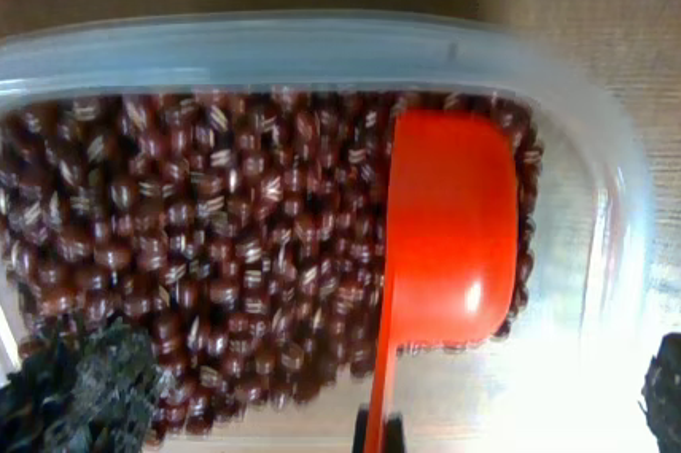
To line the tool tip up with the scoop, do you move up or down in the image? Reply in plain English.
Direction: up.

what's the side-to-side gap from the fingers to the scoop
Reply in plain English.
It comes to 0.9 centimetres right.

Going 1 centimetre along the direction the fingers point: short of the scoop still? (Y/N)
Y.

